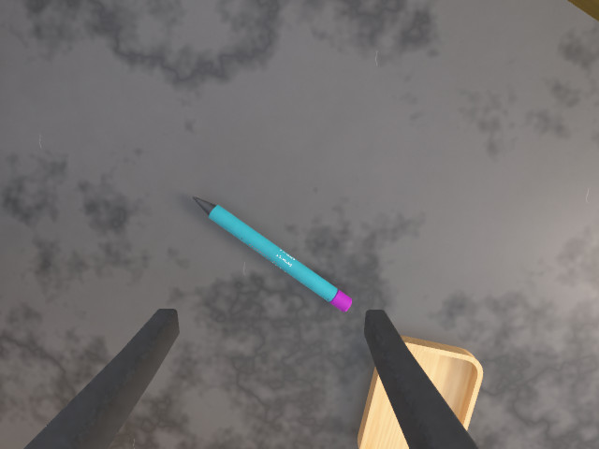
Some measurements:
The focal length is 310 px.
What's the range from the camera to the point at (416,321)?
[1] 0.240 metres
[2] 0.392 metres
1
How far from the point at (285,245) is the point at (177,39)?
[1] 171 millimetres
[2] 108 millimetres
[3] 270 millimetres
1
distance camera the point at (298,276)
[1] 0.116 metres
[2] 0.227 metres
2
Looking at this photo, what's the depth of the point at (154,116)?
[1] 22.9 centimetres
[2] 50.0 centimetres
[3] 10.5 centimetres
1
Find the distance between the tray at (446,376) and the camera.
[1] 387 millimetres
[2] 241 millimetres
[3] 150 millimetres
2
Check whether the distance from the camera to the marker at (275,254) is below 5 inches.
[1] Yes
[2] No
2
